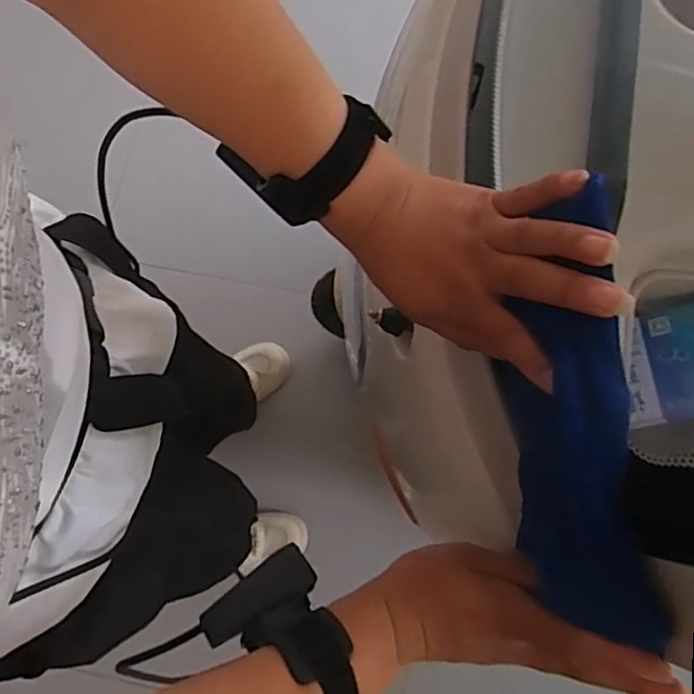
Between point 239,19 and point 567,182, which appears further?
point 567,182

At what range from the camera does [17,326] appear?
0.700 ft

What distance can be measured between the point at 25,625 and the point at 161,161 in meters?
1.115

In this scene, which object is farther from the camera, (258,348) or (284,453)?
(284,453)

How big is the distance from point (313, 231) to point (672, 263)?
2.974 feet

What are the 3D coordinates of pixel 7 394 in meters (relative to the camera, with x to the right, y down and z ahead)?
(-0.110, 0.015, 0.205)

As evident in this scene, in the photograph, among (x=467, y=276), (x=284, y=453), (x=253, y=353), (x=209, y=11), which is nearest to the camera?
(x=209, y=11)

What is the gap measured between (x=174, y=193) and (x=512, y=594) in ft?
3.898

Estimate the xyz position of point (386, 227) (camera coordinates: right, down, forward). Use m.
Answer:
(0.022, -0.066, 0.351)

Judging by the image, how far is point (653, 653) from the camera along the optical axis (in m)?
0.300

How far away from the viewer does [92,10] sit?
25.6cm

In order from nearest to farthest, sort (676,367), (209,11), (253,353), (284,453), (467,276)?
(209,11) < (467,276) < (676,367) < (253,353) < (284,453)

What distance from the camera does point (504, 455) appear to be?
39.4 cm

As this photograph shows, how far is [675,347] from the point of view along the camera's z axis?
53.4cm

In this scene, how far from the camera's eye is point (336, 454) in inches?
57.88

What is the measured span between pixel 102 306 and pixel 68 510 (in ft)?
0.395

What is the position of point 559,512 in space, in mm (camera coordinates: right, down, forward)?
(113, 88, 336)

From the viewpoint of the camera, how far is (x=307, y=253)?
135.3cm

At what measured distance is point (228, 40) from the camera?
0.921 feet

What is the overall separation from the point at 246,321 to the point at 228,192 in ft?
0.939

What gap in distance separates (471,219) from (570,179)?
2.39 inches

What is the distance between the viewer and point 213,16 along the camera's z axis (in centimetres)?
27.4

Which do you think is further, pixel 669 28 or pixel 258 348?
pixel 258 348
